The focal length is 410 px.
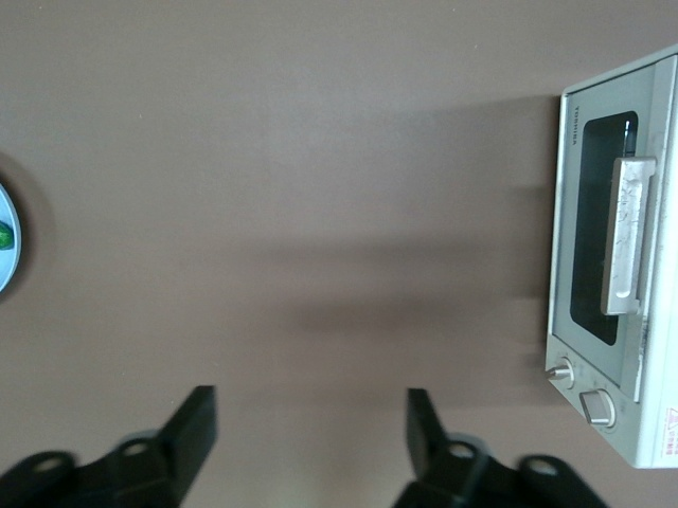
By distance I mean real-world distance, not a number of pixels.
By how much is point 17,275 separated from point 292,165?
1.322ft

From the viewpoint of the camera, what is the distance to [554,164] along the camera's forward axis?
514 millimetres

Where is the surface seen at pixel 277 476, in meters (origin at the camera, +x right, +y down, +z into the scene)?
(-0.100, 0.333, 0.606)

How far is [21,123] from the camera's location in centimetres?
50.7

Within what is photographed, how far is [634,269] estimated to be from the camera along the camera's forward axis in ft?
1.122

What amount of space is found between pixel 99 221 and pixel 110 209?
0.079ft

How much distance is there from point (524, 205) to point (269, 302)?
1.174ft

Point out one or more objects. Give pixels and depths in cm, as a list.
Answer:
- door [594, 228]: 42.1 cm
- handle [627, 239]: 33.9 cm

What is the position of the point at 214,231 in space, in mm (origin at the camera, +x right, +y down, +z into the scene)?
(-169, -31, 534)

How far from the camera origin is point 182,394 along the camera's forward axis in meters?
0.580

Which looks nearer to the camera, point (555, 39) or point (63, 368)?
point (555, 39)

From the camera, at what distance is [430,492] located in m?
0.079

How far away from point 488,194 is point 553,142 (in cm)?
10.1

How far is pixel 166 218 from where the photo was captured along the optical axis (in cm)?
53.0

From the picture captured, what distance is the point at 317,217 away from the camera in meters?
0.530

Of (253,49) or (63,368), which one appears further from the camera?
(63,368)

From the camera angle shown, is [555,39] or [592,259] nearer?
[592,259]

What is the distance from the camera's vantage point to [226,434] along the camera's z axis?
59.2cm
